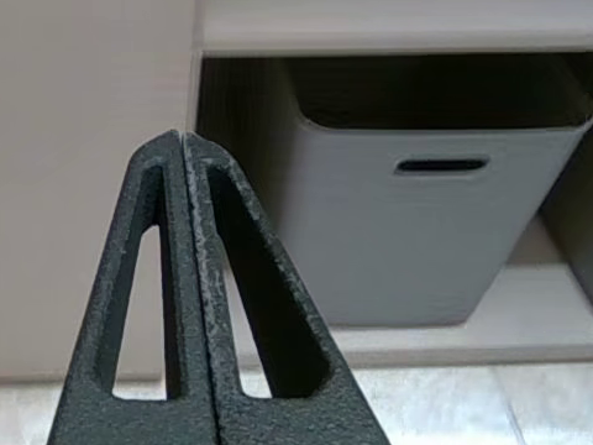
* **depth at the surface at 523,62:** 83.9 centimetres
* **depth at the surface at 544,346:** 93.7 centimetres
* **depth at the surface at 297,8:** 58.5 centimetres
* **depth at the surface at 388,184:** 72.1 centimetres
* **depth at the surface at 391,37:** 59.0 centimetres
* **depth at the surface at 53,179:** 61.9 centimetres
